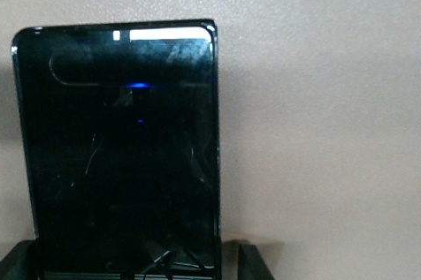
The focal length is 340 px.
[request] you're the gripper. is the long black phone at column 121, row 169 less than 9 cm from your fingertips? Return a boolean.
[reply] True
